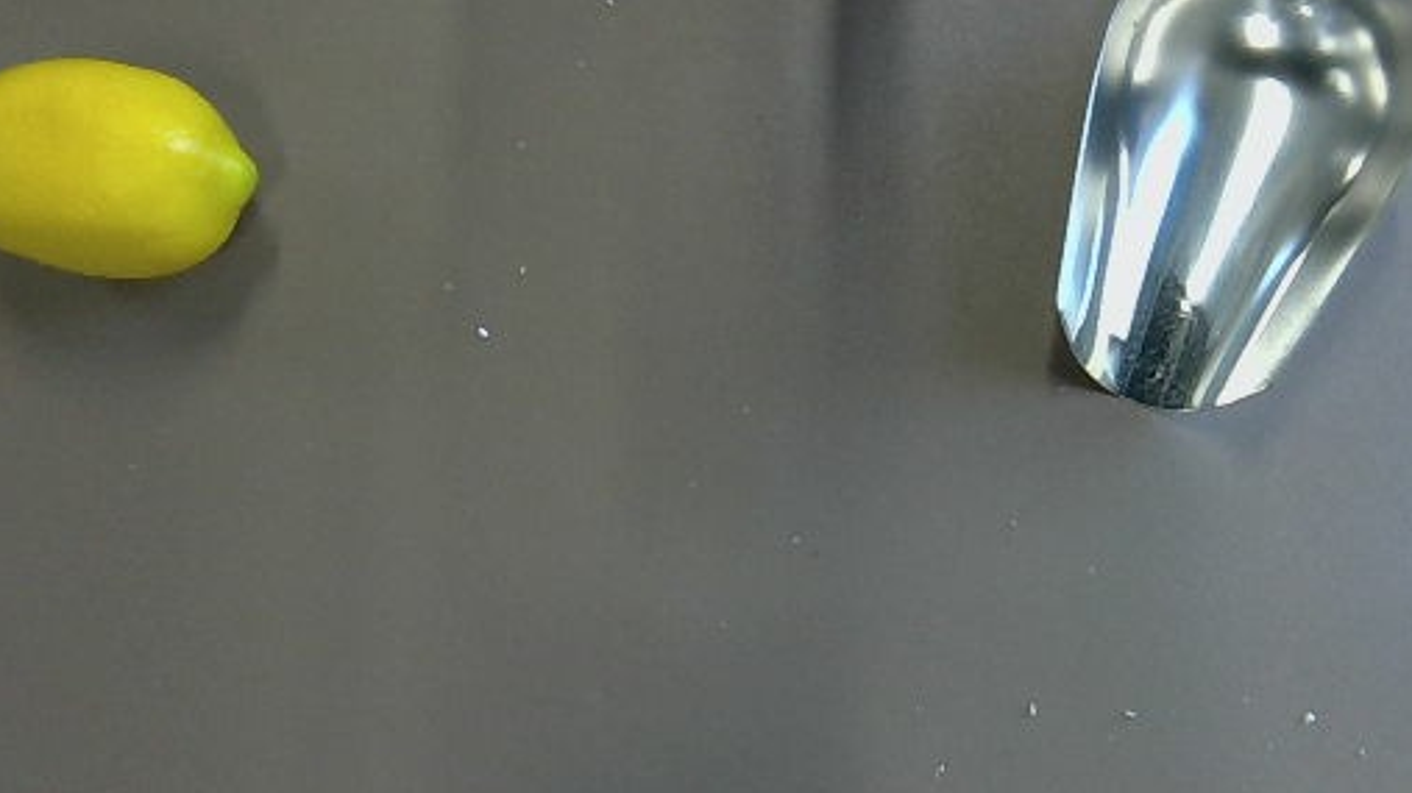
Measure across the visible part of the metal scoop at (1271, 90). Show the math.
Real size ≈ 9.7 cm
Endpoints: (1117, 2), (1407, 168)
Apparent size = sqrt((1407 - 1117)^2 + (168 - 2)^2) = 334 px
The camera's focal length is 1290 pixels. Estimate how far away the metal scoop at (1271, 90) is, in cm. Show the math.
Distance from the camera = focal length * real size / apparent size = 1290 * 9.7 / 334 = 37.5 cm
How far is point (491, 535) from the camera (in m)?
0.395
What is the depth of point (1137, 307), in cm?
38.3
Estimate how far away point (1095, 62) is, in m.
0.417
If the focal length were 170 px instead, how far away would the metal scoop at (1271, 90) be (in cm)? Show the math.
Distance from the camera = focal length * real size / apparent size = 170 * 9.7 / 334 = 4.9 cm
